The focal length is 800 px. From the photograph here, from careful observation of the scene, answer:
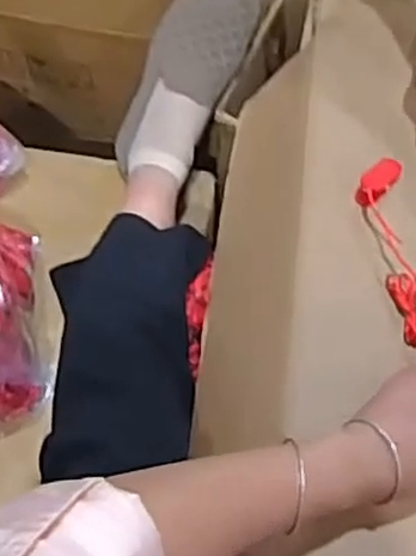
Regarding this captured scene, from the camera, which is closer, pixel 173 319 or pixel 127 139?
pixel 173 319

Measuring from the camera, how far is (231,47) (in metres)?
0.856

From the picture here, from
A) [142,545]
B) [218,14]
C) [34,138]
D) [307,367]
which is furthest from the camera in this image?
[34,138]

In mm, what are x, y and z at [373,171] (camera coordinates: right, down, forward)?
(141, -90, 684)

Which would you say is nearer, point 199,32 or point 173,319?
point 173,319

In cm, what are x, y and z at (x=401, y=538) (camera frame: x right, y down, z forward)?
(14.0, 18.9, 56.0)

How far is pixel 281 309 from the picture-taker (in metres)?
0.652

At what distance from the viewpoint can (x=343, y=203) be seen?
2.219 ft

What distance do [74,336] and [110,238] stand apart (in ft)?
0.386

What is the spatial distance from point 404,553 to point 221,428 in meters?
0.187

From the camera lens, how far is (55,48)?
103.1 centimetres

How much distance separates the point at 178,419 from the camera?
2.253 feet

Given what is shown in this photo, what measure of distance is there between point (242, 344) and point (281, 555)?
188 millimetres

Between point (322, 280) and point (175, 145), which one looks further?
point (175, 145)

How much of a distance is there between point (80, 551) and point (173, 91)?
1.938ft

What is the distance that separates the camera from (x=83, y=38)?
1.015 meters

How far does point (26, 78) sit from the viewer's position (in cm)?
106.3

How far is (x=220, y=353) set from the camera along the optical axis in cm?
70.8

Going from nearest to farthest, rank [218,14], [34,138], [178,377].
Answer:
[178,377], [218,14], [34,138]

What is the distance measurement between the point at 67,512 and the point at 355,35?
528 mm

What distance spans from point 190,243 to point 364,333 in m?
0.226

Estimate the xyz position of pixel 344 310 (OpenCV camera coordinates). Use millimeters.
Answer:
(111, 26, 641)

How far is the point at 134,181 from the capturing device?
32.56 inches
